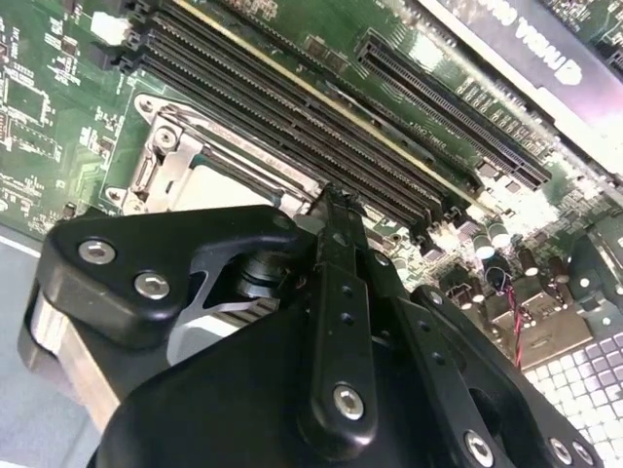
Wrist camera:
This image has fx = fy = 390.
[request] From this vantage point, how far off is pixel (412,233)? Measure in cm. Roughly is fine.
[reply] 17 centimetres, roughly.
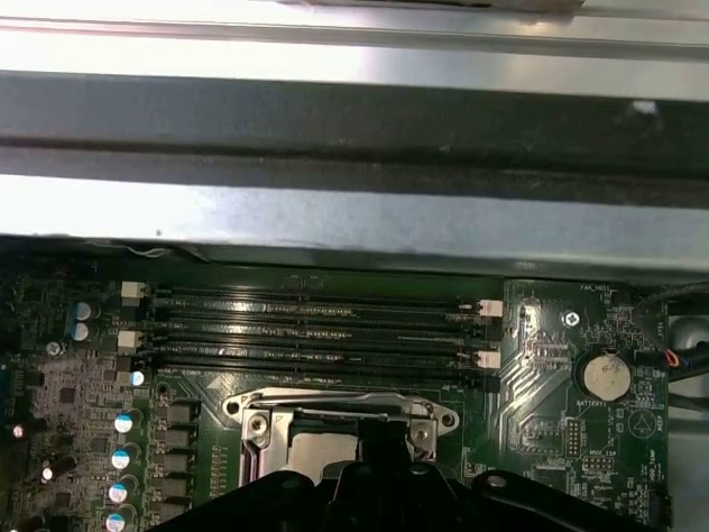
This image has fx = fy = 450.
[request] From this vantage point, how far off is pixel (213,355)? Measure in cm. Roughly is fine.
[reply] 19 centimetres, roughly.
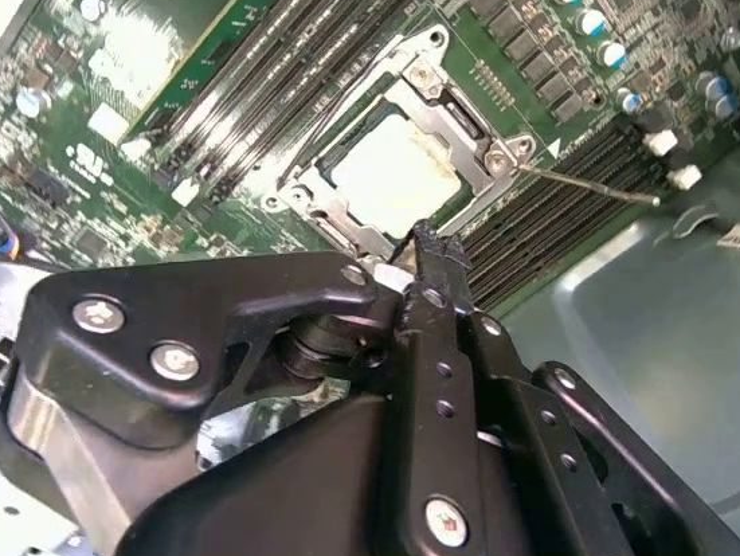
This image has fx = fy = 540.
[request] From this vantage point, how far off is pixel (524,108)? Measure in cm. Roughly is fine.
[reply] 21 centimetres, roughly.
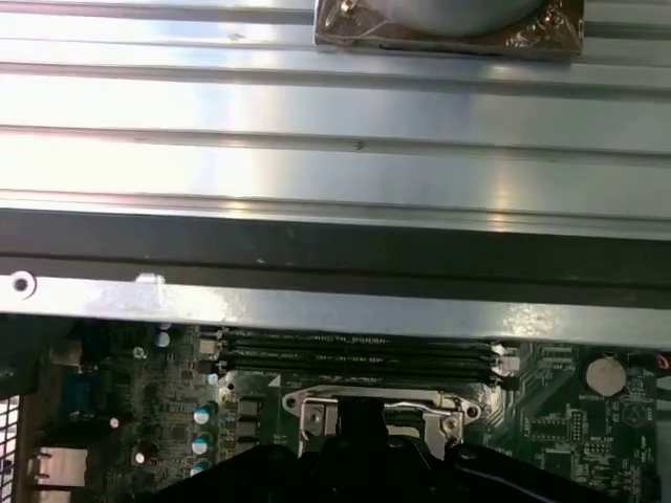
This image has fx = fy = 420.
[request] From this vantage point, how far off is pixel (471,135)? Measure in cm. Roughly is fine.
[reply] 25 centimetres, roughly.
